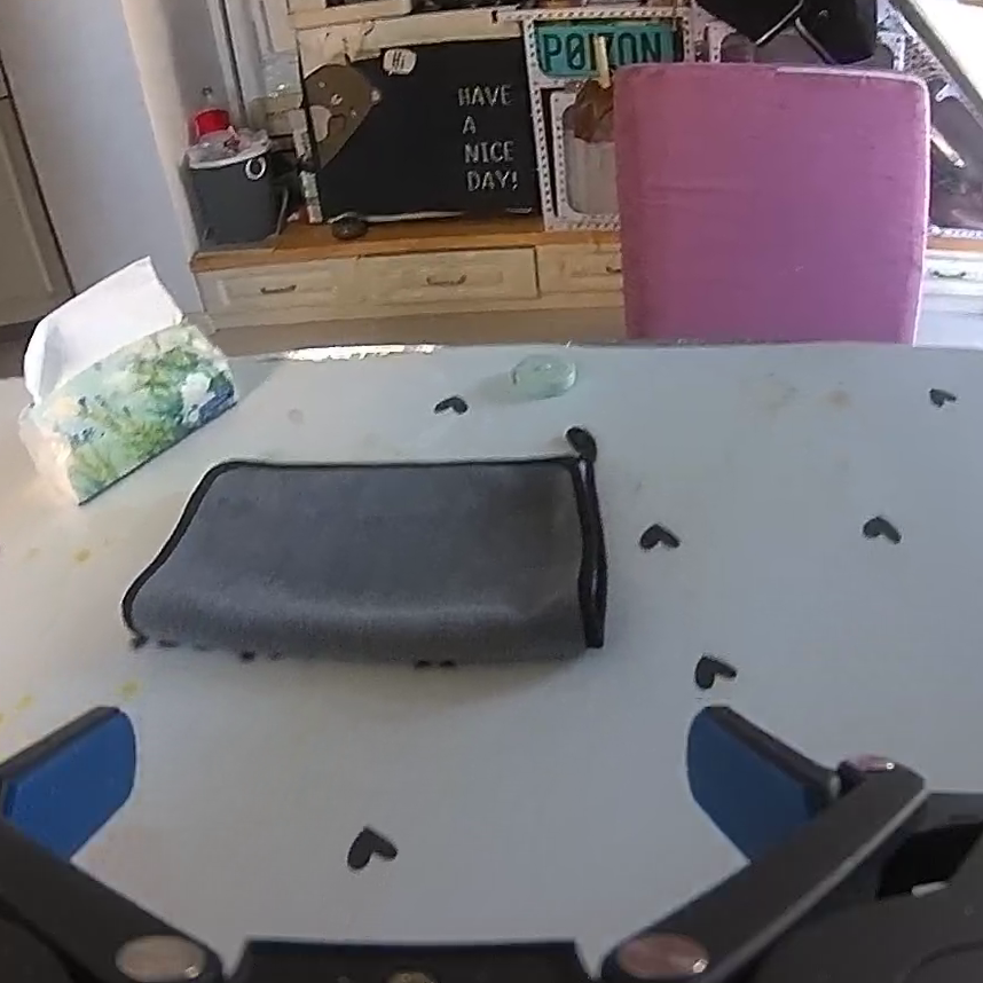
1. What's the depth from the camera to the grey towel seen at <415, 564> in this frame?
543 mm
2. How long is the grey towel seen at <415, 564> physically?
298 mm
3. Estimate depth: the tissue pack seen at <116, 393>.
658 mm
